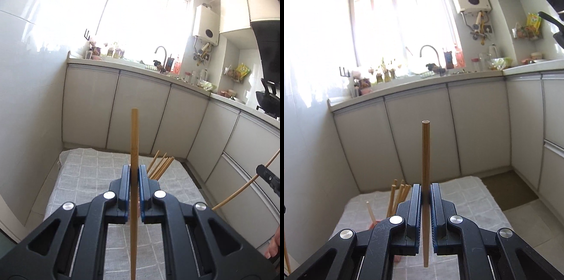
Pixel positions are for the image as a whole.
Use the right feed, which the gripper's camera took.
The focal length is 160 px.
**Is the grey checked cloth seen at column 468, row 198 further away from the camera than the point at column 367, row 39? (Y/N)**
N

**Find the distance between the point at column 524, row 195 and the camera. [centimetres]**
83 centimetres

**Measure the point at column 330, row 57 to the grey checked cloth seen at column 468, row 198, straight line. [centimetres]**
127 centimetres

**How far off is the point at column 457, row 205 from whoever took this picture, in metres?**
0.51 metres

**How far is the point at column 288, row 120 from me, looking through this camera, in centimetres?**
55 centimetres

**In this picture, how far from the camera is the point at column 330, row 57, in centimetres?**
95 centimetres

